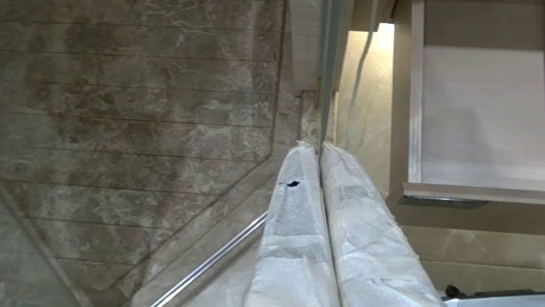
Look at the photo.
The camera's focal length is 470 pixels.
Operator: Find the depth of the point at (29,277).
Robot: 973 mm
Operator: what is distance of the point at (273,37) to the camera
Robot: 1125 mm
Operator: Where along the depth axis is the point at (102,183), counting from the camera?
Robot: 1036 mm
